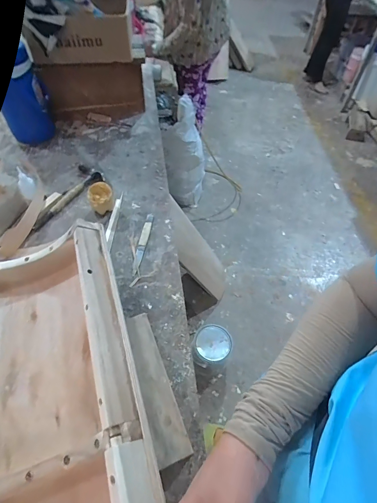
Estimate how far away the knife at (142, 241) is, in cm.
64.4
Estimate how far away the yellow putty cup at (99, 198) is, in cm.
67.8
